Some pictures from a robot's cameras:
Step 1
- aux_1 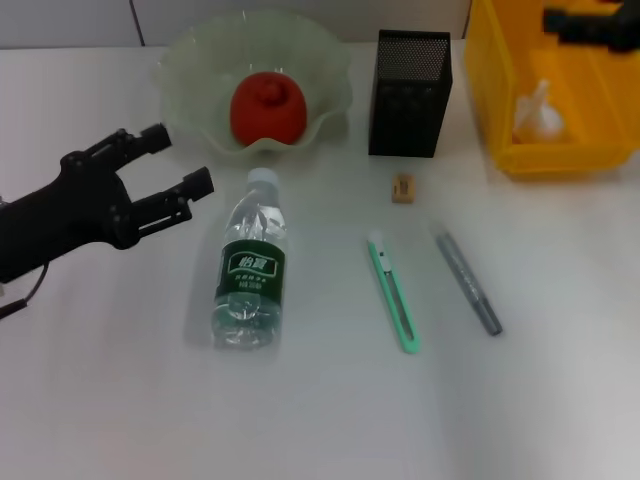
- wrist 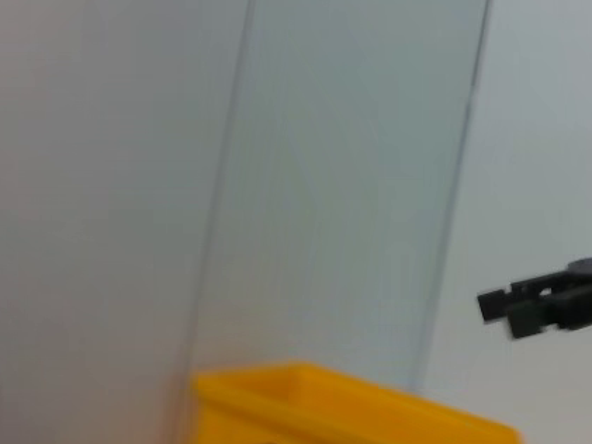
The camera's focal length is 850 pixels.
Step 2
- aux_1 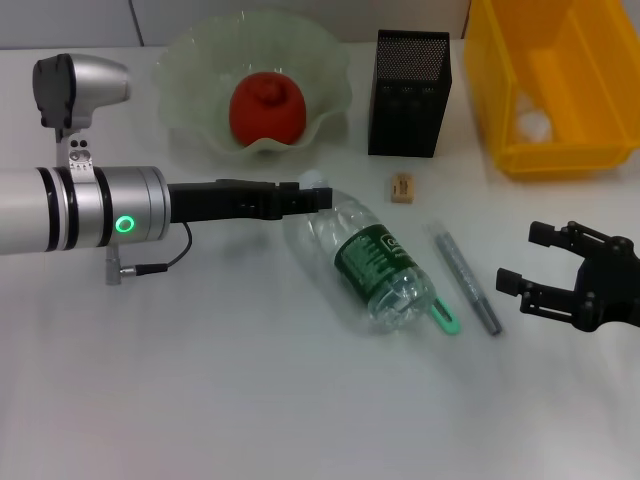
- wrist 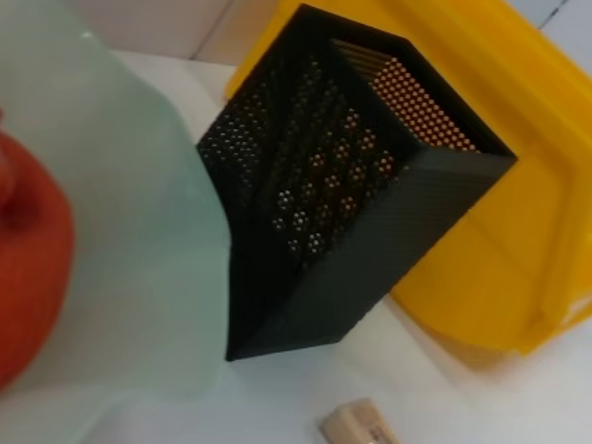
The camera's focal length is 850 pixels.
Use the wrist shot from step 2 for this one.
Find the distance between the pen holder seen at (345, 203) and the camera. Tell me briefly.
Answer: It's roughly 278mm from the lens.
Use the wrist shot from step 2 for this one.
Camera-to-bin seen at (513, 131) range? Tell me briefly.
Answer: Close to 367mm.
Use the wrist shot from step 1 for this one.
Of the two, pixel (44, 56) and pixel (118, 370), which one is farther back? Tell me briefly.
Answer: I think pixel (118, 370).
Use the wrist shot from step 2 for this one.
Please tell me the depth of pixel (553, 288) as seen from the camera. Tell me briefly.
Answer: Somewhere near 362mm.
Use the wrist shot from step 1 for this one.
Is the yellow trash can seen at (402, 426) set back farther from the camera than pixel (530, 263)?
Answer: no
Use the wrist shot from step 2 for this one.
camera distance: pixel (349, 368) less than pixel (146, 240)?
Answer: no
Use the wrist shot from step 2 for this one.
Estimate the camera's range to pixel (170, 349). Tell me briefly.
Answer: It's 221mm away.
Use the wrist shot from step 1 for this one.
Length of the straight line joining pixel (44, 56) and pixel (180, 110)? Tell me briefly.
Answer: Estimated: 115mm.
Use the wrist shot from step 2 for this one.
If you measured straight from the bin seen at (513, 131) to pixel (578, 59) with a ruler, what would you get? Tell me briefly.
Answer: Somewhere around 430mm.
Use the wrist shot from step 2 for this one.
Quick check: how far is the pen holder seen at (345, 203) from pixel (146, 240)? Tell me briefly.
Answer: I get 65mm.
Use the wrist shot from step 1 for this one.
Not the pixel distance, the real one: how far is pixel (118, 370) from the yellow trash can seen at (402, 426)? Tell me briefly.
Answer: roughly 213mm
